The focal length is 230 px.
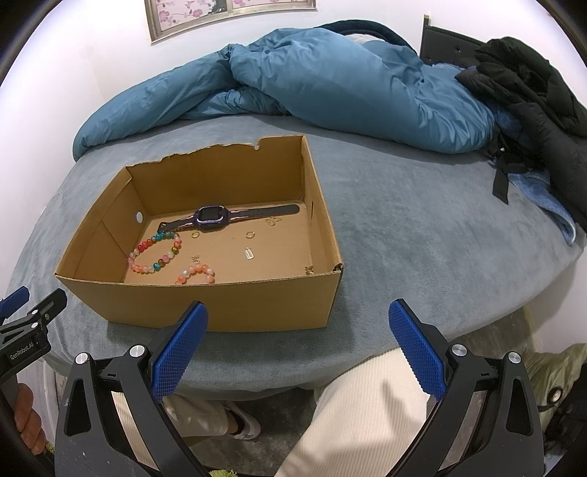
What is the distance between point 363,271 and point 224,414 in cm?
49.5

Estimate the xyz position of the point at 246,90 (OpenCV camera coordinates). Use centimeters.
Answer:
(-16.9, -47.6, 57.8)

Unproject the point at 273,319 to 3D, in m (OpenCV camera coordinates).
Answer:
(-0.023, 0.067, 0.187)

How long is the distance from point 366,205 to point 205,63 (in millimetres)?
671

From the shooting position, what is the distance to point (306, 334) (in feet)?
0.719

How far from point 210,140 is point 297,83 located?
271mm

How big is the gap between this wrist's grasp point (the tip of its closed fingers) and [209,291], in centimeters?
6.6

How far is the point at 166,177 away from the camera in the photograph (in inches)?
11.54

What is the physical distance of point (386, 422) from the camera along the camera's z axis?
15.2 centimetres

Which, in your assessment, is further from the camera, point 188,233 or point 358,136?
point 358,136

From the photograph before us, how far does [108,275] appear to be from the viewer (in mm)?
223

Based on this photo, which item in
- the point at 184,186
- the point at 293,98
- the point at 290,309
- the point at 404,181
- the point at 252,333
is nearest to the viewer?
the point at 290,309

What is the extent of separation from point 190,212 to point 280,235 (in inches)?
6.35

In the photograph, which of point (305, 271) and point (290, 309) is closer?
point (290, 309)

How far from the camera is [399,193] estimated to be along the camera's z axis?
1.180 feet

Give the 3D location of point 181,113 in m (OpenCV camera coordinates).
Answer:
(-0.411, -0.441, 0.603)

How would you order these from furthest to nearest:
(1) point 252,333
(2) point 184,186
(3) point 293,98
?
(3) point 293,98, (2) point 184,186, (1) point 252,333

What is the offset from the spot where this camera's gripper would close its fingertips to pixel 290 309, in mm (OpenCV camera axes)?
(-9, 18, 45)

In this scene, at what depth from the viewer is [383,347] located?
20.6 centimetres

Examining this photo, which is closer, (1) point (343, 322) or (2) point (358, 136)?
(1) point (343, 322)

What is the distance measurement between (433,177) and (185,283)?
47.7 centimetres

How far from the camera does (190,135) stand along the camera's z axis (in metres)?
0.560

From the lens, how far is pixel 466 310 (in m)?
0.224

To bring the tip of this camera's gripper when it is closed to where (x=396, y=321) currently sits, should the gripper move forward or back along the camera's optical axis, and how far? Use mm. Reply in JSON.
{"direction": "back", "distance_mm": 31}

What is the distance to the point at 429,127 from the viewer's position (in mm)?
371

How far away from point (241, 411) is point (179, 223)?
21.57 inches

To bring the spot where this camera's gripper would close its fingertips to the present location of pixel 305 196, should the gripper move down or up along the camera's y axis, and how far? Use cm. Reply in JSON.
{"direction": "up", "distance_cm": 10.3}
